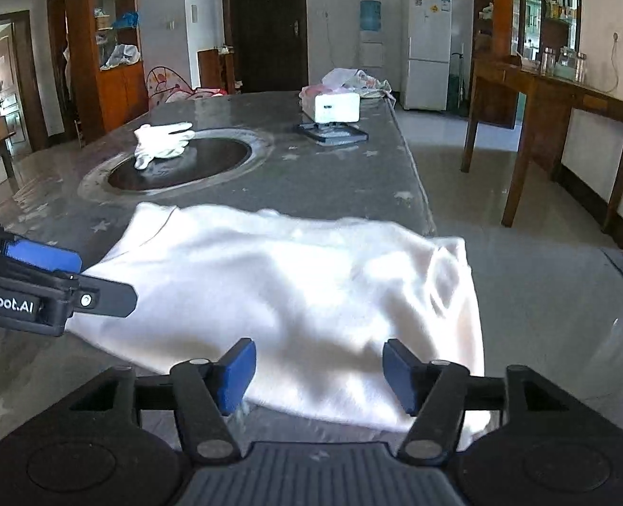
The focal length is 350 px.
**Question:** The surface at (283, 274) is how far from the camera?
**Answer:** about 21.7 centimeters

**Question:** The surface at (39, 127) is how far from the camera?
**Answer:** about 342.2 centimeters

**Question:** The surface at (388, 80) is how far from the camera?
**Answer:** about 375.8 centimeters

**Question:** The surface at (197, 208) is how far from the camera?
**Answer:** about 28.5 centimeters

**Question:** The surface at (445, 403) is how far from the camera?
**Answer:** about 6.9 centimeters

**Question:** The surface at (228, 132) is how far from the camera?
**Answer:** about 60.5 centimeters

